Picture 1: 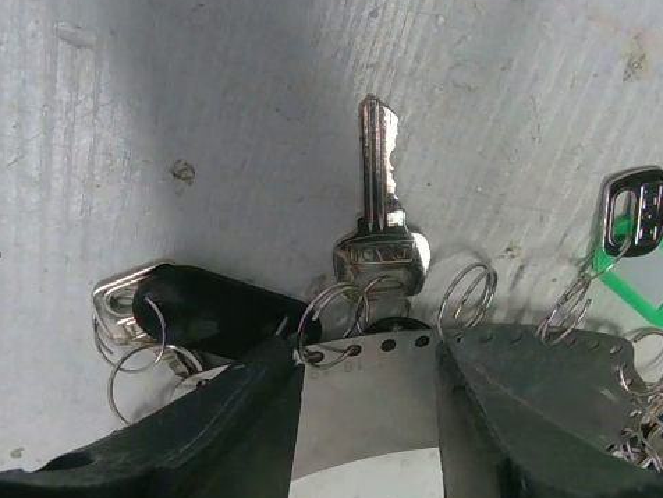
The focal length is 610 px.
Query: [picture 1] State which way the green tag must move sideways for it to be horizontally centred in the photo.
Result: left
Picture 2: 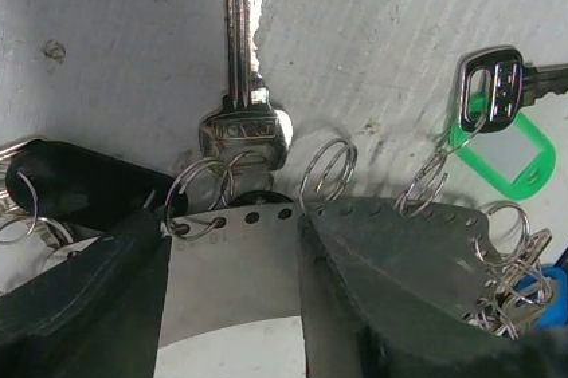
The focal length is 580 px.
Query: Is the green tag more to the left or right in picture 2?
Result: right
